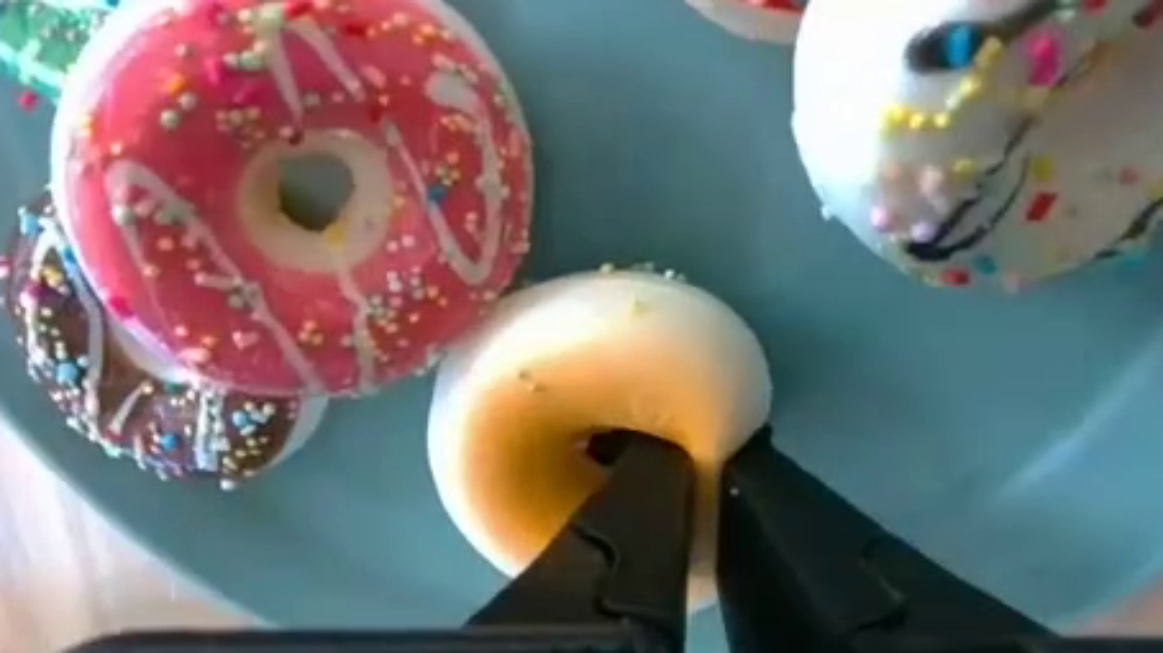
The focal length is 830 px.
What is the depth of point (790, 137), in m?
0.097
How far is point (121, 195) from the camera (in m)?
0.082
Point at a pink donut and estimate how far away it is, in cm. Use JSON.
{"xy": [283, 60], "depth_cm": 8.0}
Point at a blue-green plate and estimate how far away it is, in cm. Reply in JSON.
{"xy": [1056, 423], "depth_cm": 10.4}
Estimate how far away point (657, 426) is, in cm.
9.7
